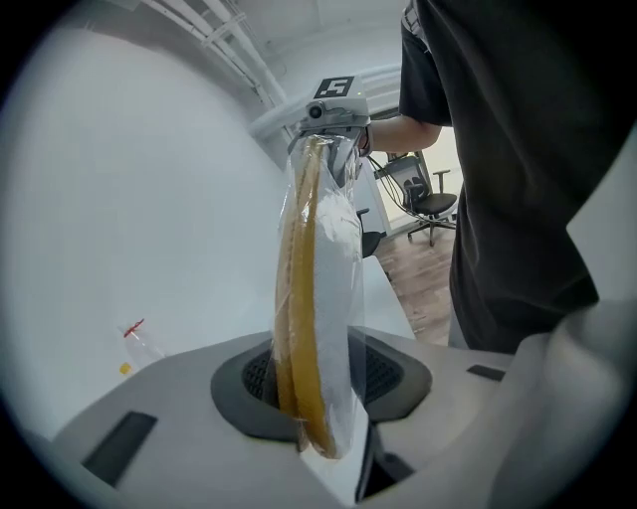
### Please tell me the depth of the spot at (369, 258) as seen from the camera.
Approximately 559 millimetres.

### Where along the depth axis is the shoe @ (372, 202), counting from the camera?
I'd need a view that shows the shoe, and this one doesn't.

